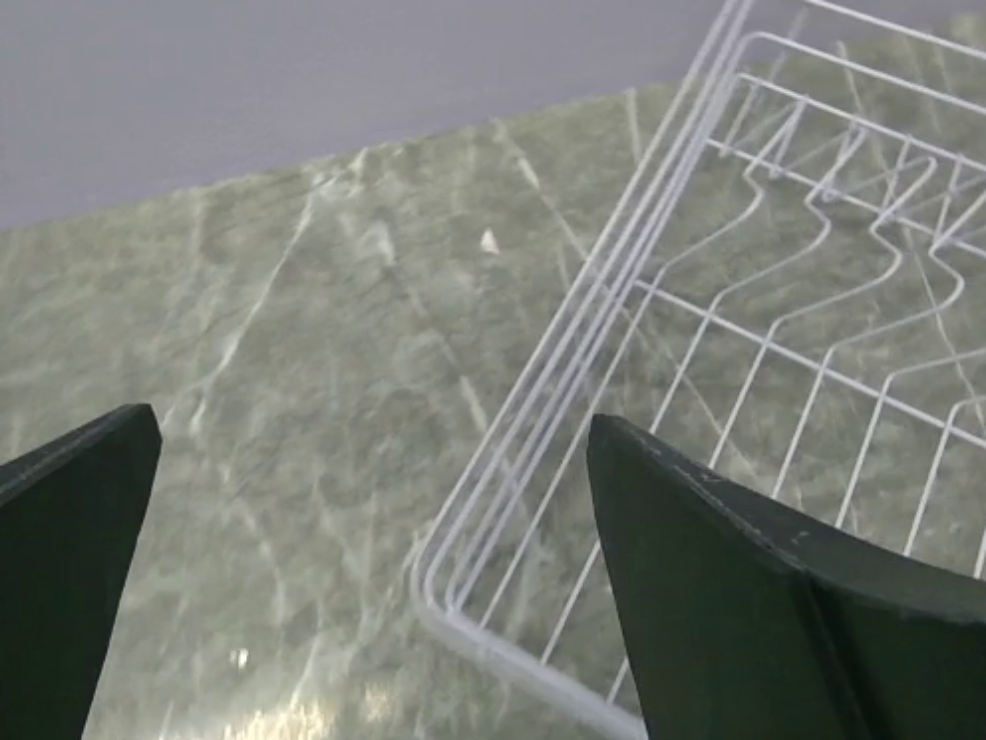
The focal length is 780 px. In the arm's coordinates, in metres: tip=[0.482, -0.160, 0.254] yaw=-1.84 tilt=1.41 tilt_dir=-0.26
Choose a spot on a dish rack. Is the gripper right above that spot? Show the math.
Dish rack: pixel (804, 301)
Spot straight below the gripper: (400, 639)
Gap right in the image ≈ 0.220 m
Gap up in the image ≈ 0.176 m
Image right, in the arm's axes = (cos(yaw), sin(yaw)) = (cos(-1.84), sin(-1.84)) = (-0.266, -0.964)
Image up, in the arm's axes = (-sin(yaw), cos(yaw)) = (0.964, -0.266)
Move = gap right · image right + gap up · image up = 0.220 · (-0.266, -0.964) + 0.176 · (0.964, -0.266) = (0.111, -0.259) m
Goal = tip + move = (0.482, -0.160) + (0.111, -0.259) = (0.593, -0.419) m
Length of the move = √(0.111² + (-0.259)²) = 0.282 m
Lined up (within 0.02 m)? 0.282 ≥ 0.02, so no
